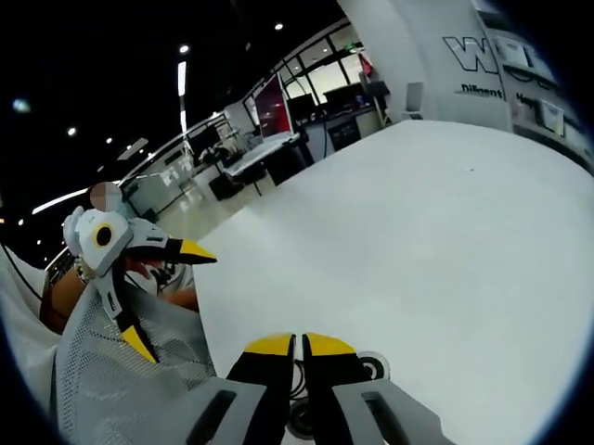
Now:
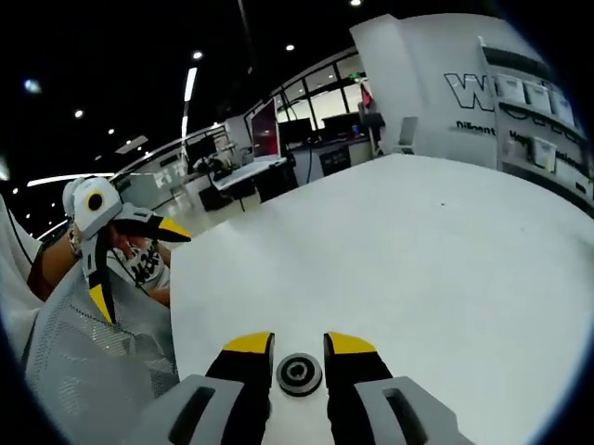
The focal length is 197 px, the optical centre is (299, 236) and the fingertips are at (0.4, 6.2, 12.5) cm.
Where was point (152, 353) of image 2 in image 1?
[185, 361]
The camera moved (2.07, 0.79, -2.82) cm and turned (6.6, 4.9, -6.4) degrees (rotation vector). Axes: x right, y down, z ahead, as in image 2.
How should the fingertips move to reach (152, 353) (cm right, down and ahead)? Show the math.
Same point in image 1: (185, 361)
Lens distortion: too large to triangulate
Estimated depth: about 18.3 cm
Right of the camera: about -20.9 cm
Down from the camera: about 16.7 cm
Offset = (right, down, depth) - fingertips = (-20.9, 16.7, 18.3) - (0.4, 6.2, 12.5) = (-21.3, 10.5, 5.8) cm
Would closing now pinch that exact spot? no
